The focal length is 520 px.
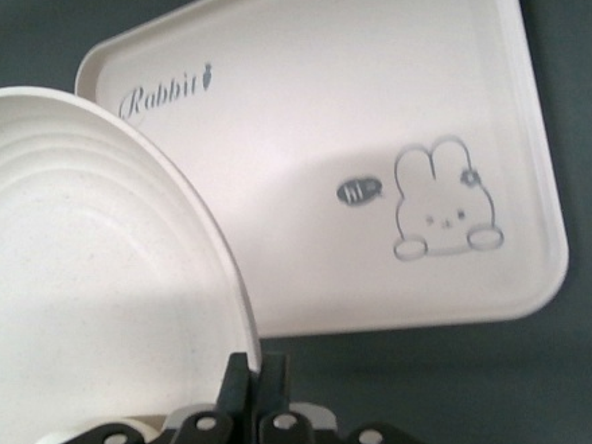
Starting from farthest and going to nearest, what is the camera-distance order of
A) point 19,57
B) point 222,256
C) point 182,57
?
1. point 19,57
2. point 182,57
3. point 222,256

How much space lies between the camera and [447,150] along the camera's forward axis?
0.276 metres

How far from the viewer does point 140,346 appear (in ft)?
0.586

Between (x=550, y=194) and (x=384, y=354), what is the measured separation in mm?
125

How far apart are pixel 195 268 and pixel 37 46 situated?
32.8 cm

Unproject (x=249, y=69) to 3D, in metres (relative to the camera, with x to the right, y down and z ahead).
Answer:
(-0.029, -0.095, 0.322)

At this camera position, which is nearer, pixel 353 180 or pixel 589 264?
pixel 589 264

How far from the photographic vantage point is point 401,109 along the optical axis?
0.286 metres

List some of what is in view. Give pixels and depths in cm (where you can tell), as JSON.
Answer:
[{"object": "bun", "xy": [43, 443]}, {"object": "plate", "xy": [37, 287], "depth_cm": 19.1}, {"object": "printed tray", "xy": [358, 152], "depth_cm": 29.7}]

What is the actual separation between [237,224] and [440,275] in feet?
0.420

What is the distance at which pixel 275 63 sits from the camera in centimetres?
31.5

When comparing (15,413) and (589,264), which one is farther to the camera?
(589,264)

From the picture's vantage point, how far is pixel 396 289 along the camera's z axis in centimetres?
29.3

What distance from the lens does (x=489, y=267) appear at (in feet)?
0.892

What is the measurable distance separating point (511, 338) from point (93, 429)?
0.224 m

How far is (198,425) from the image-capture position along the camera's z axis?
118 millimetres

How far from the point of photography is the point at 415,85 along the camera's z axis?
28.2cm

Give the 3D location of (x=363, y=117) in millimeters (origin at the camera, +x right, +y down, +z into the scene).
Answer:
(38, -59, 295)
